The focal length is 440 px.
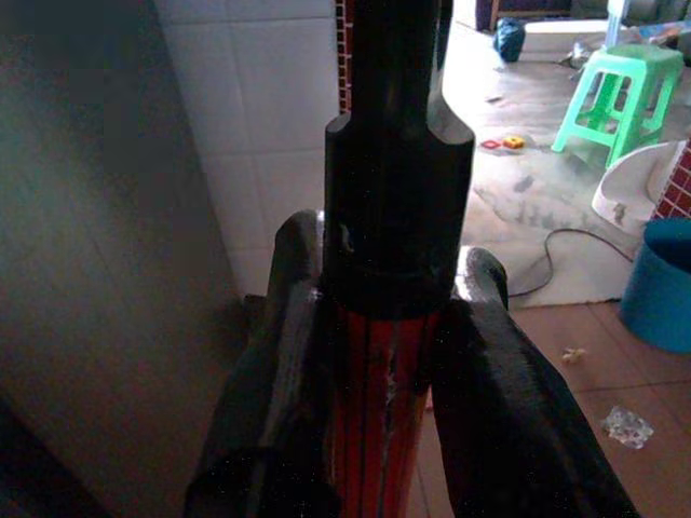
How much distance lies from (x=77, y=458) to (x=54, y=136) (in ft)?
0.914

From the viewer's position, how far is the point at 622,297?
124.1 centimetres

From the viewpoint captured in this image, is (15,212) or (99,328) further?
(99,328)

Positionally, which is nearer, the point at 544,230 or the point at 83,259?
the point at 83,259

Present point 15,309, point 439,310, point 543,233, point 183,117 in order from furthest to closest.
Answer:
point 543,233 > point 183,117 > point 15,309 > point 439,310

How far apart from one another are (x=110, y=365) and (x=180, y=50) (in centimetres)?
59.9

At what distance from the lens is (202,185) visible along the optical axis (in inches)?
32.06

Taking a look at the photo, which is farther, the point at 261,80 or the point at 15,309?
the point at 261,80

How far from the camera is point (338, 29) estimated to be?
0.771 m

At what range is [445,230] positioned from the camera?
0.070m

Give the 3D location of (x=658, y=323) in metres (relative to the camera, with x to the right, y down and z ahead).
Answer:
(0.754, 0.164, 1.061)

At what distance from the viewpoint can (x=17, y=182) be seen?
0.329 m

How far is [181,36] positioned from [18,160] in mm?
543

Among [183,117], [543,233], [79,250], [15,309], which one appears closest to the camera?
[15,309]

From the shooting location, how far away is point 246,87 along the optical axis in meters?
0.831

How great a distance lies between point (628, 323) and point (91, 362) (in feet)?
4.015

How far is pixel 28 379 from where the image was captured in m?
0.324

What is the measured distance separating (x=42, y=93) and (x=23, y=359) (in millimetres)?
220

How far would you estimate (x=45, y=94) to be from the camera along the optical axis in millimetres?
374

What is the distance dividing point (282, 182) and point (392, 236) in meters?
0.913

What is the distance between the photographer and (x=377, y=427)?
86 mm

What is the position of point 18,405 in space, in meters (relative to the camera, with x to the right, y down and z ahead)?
(-0.237, 0.107, 0.313)

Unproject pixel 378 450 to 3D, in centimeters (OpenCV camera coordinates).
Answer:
(0.6, 4.0, 9.0)
